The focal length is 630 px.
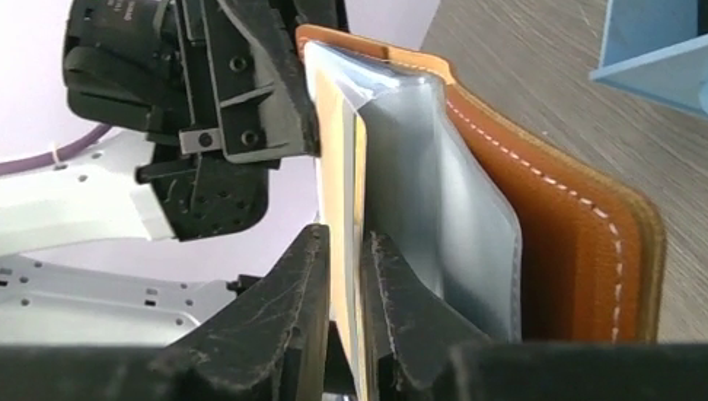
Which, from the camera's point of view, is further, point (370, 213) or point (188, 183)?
point (188, 183)

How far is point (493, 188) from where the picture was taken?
110 millimetres

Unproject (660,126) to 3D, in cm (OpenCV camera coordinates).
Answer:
(16.5, -4.0, 33.4)

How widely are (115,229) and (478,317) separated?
326 millimetres

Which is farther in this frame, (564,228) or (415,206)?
(415,206)

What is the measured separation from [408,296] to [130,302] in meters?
0.42

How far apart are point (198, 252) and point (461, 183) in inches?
30.33

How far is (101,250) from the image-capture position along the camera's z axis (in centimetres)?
81.3

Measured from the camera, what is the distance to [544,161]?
0.352 ft

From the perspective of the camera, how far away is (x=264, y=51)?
0.21 m

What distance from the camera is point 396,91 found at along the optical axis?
0.12 metres

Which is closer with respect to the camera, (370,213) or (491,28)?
(370,213)

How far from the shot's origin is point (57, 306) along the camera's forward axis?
0.45 metres

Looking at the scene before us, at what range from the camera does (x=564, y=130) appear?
0.41m

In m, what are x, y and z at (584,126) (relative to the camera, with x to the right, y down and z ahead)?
(0.145, -0.047, 0.392)

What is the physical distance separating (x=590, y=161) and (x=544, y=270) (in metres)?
0.29

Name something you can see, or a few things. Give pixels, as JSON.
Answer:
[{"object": "pale card", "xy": [341, 165]}]

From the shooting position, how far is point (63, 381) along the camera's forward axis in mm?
34
